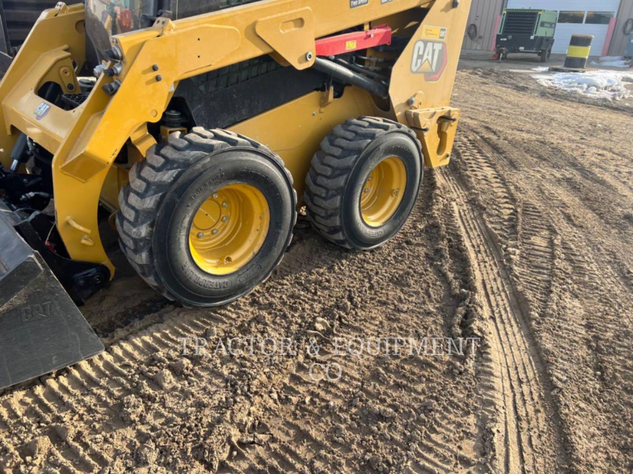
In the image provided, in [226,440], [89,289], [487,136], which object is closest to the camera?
[226,440]

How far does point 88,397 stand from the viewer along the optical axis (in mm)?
2615

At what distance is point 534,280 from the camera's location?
3930mm

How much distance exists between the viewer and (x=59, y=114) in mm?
3115

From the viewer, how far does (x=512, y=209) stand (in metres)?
5.07

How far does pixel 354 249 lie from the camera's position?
13.5ft

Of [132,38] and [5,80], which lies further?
[5,80]

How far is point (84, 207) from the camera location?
2.92 m

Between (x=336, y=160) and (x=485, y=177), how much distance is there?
2760mm

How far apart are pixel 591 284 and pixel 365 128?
2.11 meters

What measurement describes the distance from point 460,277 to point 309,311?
4.13 ft

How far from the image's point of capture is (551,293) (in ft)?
12.4

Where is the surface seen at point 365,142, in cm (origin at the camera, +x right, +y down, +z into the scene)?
(35, -69, 371)

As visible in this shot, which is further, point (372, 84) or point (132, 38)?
point (372, 84)

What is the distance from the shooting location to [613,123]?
8.67 m

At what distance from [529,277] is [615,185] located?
2712mm

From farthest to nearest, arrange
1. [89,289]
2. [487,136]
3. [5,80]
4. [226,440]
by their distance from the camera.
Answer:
[487,136]
[5,80]
[89,289]
[226,440]

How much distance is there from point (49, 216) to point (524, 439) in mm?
3055

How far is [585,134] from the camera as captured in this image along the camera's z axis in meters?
7.89

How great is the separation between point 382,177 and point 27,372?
2925 millimetres

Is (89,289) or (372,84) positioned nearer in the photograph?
(89,289)

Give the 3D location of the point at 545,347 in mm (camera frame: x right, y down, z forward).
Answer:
(1448, 700, 3229)

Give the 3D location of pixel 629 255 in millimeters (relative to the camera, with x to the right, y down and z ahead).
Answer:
(2695, 161, 4395)
